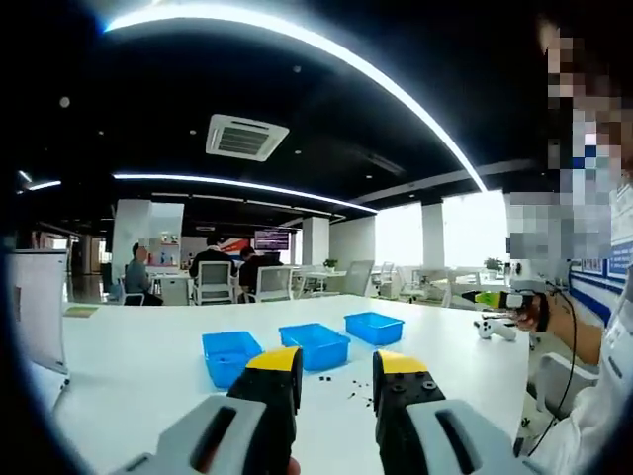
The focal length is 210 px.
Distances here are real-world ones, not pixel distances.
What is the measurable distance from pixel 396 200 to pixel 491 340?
4.913 meters

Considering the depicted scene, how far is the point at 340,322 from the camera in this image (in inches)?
31.54

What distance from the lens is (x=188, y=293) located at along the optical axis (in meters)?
2.522

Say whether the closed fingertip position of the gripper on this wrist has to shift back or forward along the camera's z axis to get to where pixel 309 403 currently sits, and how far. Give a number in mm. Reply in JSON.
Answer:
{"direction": "forward", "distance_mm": 157}

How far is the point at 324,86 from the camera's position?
1.616 metres

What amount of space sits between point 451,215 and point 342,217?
2.850 meters

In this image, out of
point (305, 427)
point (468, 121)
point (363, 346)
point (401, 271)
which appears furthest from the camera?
point (401, 271)

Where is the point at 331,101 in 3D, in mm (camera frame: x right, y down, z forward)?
(4, -1746, 1856)

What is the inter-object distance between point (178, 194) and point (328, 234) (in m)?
4.116

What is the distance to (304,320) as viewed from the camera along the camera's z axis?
2.685 ft

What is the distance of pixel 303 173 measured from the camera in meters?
3.743

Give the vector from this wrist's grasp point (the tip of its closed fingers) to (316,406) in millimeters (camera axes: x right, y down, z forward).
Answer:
(-20, 187, 149)

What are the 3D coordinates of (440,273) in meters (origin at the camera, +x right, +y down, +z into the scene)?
(2.489, 0.361, 4.299)

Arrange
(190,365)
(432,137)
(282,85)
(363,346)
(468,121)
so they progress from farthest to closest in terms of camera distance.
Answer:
(432,137)
(468,121)
(282,85)
(363,346)
(190,365)

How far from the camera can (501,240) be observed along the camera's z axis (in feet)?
11.123

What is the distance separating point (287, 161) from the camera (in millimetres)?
3227

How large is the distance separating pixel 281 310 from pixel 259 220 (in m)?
4.784

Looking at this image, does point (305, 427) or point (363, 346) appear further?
point (363, 346)

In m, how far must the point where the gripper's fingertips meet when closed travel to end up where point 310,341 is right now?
0.479

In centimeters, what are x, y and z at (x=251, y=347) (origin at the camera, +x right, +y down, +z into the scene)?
(-19.2, 21.6, 44.4)

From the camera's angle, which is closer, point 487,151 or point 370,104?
point 370,104

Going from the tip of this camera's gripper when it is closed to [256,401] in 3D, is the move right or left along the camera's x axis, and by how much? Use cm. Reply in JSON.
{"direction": "left", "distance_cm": 2.6}

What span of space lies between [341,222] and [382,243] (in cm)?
130.1

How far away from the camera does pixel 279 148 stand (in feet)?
9.220

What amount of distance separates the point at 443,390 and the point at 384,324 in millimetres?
383

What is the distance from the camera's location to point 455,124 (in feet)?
6.554

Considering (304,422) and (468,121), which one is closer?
(304,422)
